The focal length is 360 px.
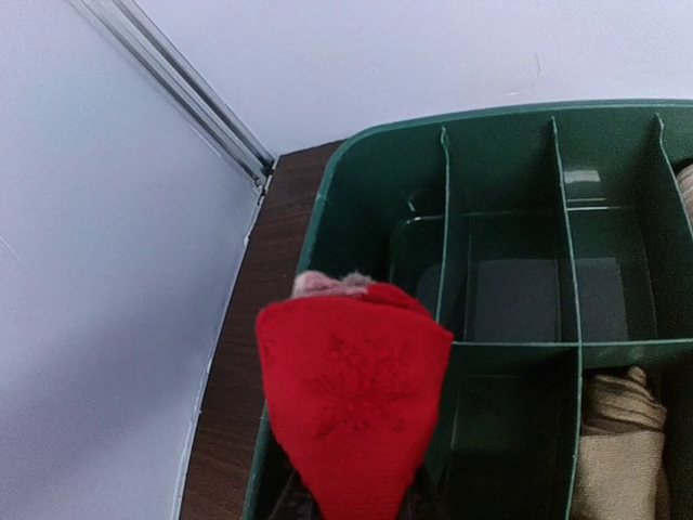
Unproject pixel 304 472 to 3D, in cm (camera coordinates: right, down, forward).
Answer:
(-1.1, 4.3, 7.0)

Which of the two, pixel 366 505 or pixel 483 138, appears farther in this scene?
pixel 483 138

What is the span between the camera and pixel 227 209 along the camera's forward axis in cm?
36.3

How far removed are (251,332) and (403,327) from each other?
0.735 feet

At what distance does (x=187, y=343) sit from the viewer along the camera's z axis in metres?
0.300

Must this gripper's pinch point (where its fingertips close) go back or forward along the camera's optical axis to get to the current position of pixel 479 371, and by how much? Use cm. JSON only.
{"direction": "forward", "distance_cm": 8.8}

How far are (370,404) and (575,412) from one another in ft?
0.297

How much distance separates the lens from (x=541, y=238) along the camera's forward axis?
0.215 meters

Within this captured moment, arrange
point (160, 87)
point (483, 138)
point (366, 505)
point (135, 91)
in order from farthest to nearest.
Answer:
point (160, 87) → point (135, 91) → point (483, 138) → point (366, 505)

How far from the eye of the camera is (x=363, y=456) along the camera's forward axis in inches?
2.85

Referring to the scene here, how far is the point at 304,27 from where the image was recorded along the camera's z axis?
0.244m

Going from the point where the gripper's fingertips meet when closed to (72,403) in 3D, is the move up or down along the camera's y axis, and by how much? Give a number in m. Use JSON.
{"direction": "down", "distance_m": 0.044}

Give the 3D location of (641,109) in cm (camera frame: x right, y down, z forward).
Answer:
(14.7, -8.3, 13.6)

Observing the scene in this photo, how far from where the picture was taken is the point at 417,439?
78 mm

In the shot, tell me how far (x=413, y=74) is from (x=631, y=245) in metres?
0.213

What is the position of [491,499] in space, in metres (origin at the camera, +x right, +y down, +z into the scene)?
(0.028, 0.047, 0.061)

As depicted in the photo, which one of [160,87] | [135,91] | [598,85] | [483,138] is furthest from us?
[160,87]

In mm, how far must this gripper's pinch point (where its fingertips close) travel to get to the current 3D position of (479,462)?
114

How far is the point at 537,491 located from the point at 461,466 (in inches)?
4.65

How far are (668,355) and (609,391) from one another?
3.2 centimetres

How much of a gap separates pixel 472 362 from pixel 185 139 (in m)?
0.322

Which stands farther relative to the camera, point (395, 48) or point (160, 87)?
point (160, 87)

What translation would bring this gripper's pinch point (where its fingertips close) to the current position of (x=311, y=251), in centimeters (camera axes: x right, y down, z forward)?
(-2.3, -6.2, 8.3)

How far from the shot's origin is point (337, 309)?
0.267ft

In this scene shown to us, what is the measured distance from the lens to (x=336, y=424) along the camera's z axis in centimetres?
7.4

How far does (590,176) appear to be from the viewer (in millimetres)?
187

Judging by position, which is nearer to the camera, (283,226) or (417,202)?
(417,202)
